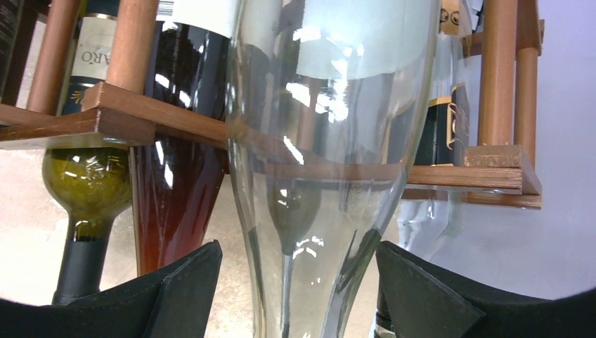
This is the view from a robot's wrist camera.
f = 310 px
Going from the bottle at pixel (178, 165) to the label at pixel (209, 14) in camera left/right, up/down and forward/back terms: 2 cm right, 8 cm up and 1 cm back.
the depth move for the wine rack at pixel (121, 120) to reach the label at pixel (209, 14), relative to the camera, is farther
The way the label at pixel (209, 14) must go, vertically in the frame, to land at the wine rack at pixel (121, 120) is down.
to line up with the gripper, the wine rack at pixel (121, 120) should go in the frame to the right.
